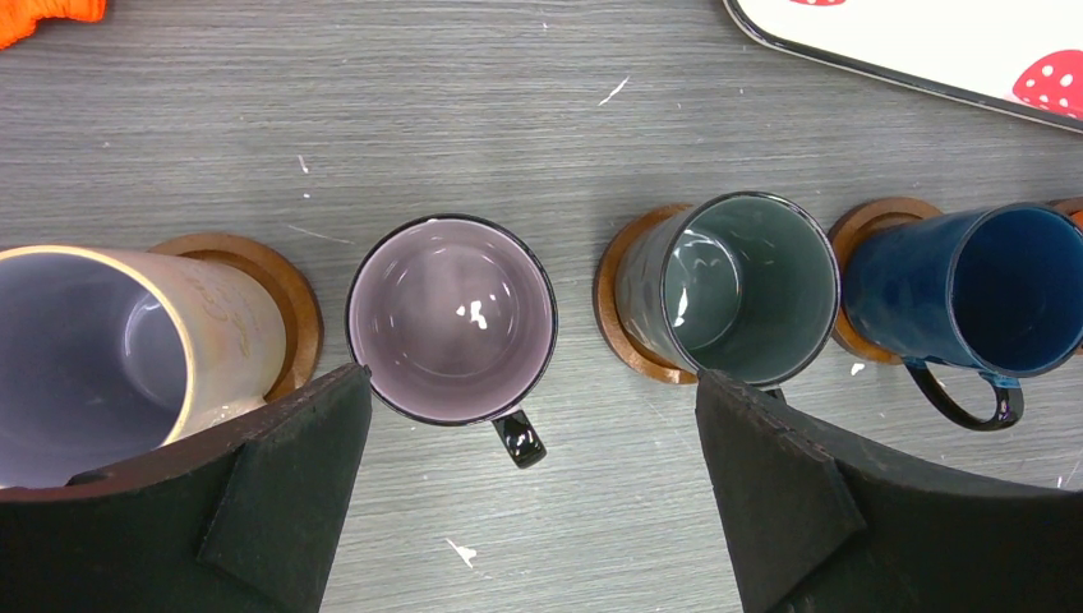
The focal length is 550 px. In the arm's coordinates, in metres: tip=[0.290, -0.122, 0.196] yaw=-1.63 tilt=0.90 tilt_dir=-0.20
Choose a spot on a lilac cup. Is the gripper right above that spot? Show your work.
Lilac cup: pixel (452, 300)
Going straight down, the gripper lands at: (487, 345)
Error right in the image ≈ -0.020 m
Error up in the image ≈ 0.026 m
Image right, in the arm's axes = (cos(yaw), sin(yaw)) = (cos(-1.63), sin(-1.63)) = (-0.059, -0.998)
Image up, in the arm's axes = (-sin(yaw), cos(yaw)) = (0.998, -0.059)
Move = error right × image right + error up × image up = -0.020 × (-0.059, -0.998) + 0.026 × (0.998, -0.059) = (0.027, 0.018) m
Target = tip + move = (0.290, -0.122) + (0.027, 0.018) = (0.317, -0.104) m
Distance to move = √(0.027² + 0.018²) = 0.032 m
Lined up (within 0.02 m)? 0.032 ≥ 0.02, so no
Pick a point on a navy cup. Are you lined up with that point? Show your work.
Navy cup: pixel (982, 313)
Going straight down, the gripper lands at: (487, 345)
Error right in the image ≈ 0.298 m
Error up in the image ≈ 0.018 m
Image right, in the arm's axes = (cos(yaw), sin(yaw)) = (cos(-1.63), sin(-1.63)) = (-0.059, -0.998)
Image up, in the arm's axes = (-sin(yaw), cos(yaw)) = (0.998, -0.059)
Move = error right × image right + error up × image up = 0.298 × (-0.059, -0.998) + 0.018 × (0.998, -0.059) = (0.000, -0.298) m
Target = tip + move = (0.290, -0.122) + (0.000, -0.298) = (0.290, -0.420) m
Distance to move = √(0.000² + (-0.298)²) = 0.298 m
Lined up (within 0.02 m)? 0.298 ≥ 0.02, so no
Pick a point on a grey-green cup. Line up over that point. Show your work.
Grey-green cup: pixel (727, 273)
Going straight down, the gripper lands at: (487, 345)
Error right in the image ≈ 0.146 m
Error up in the image ≈ 0.043 m
Image right, in the arm's axes = (cos(yaw), sin(yaw)) = (cos(-1.63), sin(-1.63)) = (-0.059, -0.998)
Image up, in the arm's axes = (-sin(yaw), cos(yaw)) = (0.998, -0.059)
Move = error right × image right + error up × image up = 0.146 × (-0.059, -0.998) + 0.043 × (0.998, -0.059) = (0.034, -0.148) m
Target = tip + move = (0.290, -0.122) + (0.034, -0.148) = (0.324, -0.270) m
Distance to move = √(0.034² + (-0.148)²) = 0.152 m
Already lined up (within 0.02 m)? 0.152 ≥ 0.02, so no
